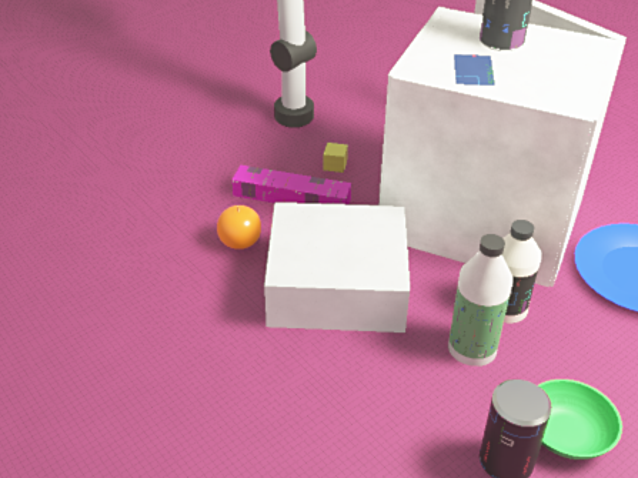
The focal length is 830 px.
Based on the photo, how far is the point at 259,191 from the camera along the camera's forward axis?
1401 millimetres

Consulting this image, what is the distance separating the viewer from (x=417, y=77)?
1147 mm

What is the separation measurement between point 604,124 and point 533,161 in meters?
0.532

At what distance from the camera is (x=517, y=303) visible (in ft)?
3.880

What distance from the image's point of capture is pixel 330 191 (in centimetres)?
137.6

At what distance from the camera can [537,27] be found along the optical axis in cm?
125.8

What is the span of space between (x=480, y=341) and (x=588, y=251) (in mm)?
305

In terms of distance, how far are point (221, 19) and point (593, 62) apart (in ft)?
3.279

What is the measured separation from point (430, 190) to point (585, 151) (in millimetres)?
235

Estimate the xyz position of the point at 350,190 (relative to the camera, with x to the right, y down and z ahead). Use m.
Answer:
(0.053, -0.082, 1.396)

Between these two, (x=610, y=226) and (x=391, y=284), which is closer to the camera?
(x=391, y=284)

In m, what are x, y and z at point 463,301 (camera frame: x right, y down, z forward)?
(0.187, 0.081, 1.087)

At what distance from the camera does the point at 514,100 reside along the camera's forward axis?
1.104m

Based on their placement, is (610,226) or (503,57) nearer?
(503,57)

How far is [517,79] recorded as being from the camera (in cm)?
114.5

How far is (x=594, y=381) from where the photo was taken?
3.713ft
